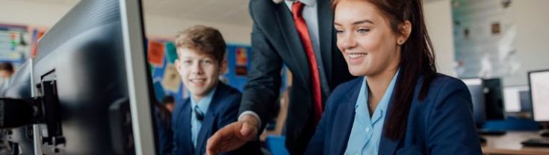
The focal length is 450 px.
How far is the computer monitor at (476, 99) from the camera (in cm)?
275.6
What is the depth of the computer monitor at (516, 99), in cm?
339.6
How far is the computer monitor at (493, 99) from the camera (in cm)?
288.7
